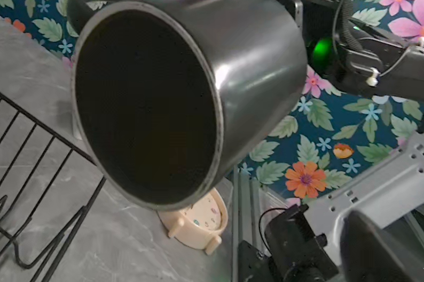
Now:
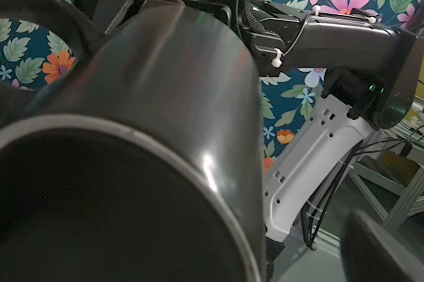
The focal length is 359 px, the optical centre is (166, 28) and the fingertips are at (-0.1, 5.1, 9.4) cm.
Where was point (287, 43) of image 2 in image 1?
[384, 66]
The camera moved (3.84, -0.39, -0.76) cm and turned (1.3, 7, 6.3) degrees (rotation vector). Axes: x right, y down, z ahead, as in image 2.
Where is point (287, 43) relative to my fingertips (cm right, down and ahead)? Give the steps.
Match in image 1: (384, 66)
Lens distortion: small
With the camera's turn undone = (384, 66) rotated by (-1.3, -7, -6.3) degrees = (331, 51)
Disparity in x = 331 − 287 = 44 px
Pixels from centre = 331 − 166 = 165 px
Depth = (focal length × move right − pixels from centre × move ahead) / disparity = (359 × 3.84 − 165 × (-0.76)) / 44 = (1378.56 − (-125.4)) / 44 = 1503.96 / 44 = 34.2 cm
Right of the camera = (x − centre x) × depth / focal length = (287 − 166) × 34.2 / 359 = 11.5 cm
Down from the camera = (y − centre y) × depth / focal length = (43 − 28) × 34.2 / 359 = 1.4 cm
Offset = (right, down, depth) − fingertips = (11.5, 1.4, 34.2) − (-0.1, 5.1, 9.4) = (11.6, -3.7, 24.8) cm
Is that point where the fingertips would close? no
